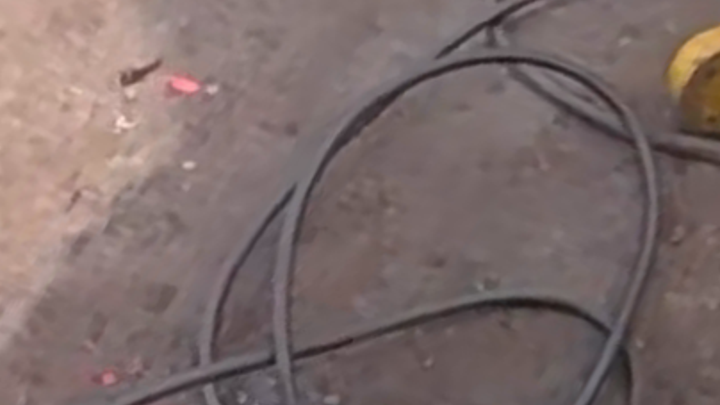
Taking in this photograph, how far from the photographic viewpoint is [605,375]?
0.67m

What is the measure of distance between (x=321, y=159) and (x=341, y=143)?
19mm

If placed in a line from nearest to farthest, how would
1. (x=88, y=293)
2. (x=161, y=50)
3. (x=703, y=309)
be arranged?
1. (x=703, y=309)
2. (x=88, y=293)
3. (x=161, y=50)

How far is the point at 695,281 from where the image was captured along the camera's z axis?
2.283 ft

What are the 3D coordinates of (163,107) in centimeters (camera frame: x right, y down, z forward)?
(-12.5, -6.0, 87.0)

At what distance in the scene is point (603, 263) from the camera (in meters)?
0.72

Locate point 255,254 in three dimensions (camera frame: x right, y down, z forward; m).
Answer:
(-0.059, 0.030, 0.769)

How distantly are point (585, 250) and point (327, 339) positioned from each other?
149 mm

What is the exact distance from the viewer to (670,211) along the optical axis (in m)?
0.72

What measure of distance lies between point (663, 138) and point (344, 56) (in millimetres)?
221

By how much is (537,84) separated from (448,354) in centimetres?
19.3

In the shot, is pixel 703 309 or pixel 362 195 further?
pixel 362 195

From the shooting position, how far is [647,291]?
0.70 metres

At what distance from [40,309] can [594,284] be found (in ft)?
1.04

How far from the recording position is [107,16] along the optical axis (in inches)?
37.10

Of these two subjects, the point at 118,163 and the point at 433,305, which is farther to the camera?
the point at 118,163

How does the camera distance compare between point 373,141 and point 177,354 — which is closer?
point 177,354

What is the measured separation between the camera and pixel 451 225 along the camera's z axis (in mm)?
763

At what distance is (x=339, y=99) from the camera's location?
82.9 cm

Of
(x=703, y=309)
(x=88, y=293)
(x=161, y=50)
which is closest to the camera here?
(x=703, y=309)

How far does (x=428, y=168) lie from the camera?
79.8 centimetres

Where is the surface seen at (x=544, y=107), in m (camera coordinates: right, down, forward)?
(0.110, -0.057, 0.802)

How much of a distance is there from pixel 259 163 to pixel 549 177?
0.18 metres
